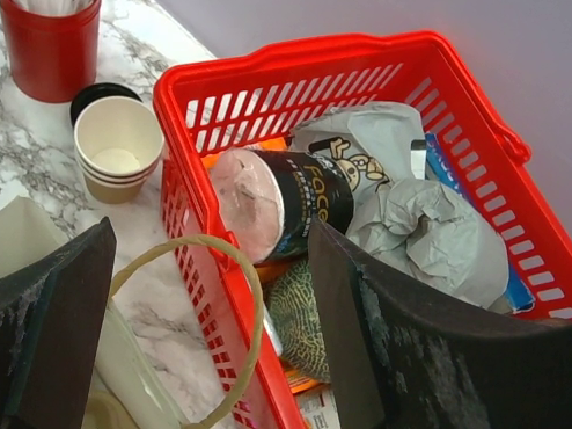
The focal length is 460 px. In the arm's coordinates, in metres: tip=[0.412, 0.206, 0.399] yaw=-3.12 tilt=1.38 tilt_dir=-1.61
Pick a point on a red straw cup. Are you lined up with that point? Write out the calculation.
Red straw cup: pixel (52, 50)
Spot straight below the gripper: (116, 361)
Error right in the image ≈ -0.110 m
Error up in the image ≈ 0.298 m
Image right, in the arm's axes = (cos(yaw), sin(yaw)) = (cos(-3.12), sin(-3.12)) = (-1.000, -0.022)
Image up, in the arm's axes = (-sin(yaw), cos(yaw)) = (0.022, -1.000)
Move = error right · image right + error up · image up = -0.110 · (-1.000, -0.022) + 0.298 · (0.022, -1.000) = (0.117, -0.296) m
Target = tip + move = (0.412, 0.206) + (0.117, -0.296) = (0.529, -0.090) m
Distance to move = √(0.117² + (-0.296)²) = 0.318 m
Lined up (within 0.02 m)? 0.318 ≥ 0.02, so no
